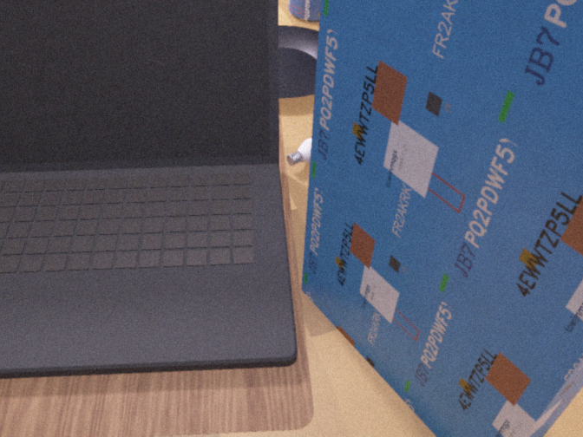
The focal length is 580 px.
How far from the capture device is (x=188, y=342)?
0.411 metres

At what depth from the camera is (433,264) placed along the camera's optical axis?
0.307 metres

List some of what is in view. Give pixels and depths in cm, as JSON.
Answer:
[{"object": "laptop", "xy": [92, 192], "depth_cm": 51.6}]

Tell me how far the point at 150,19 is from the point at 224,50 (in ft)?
0.219

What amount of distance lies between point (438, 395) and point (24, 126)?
0.415 metres

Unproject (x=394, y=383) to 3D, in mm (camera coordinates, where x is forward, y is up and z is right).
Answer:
(399, -113, 70)

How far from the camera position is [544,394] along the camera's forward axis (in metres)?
0.279

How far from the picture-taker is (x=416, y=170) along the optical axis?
28.6cm

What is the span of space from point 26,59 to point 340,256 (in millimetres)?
324

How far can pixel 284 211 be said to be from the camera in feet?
1.720

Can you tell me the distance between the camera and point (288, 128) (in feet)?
2.009

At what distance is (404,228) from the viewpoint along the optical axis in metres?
0.314

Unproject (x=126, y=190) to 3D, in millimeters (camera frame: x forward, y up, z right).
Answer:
(521, 26, -151)

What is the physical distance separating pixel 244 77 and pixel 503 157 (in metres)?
0.317

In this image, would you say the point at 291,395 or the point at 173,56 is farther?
the point at 173,56

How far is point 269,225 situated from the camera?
0.496m

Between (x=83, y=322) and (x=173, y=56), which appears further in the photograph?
(x=173, y=56)

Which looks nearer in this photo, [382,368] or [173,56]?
[382,368]
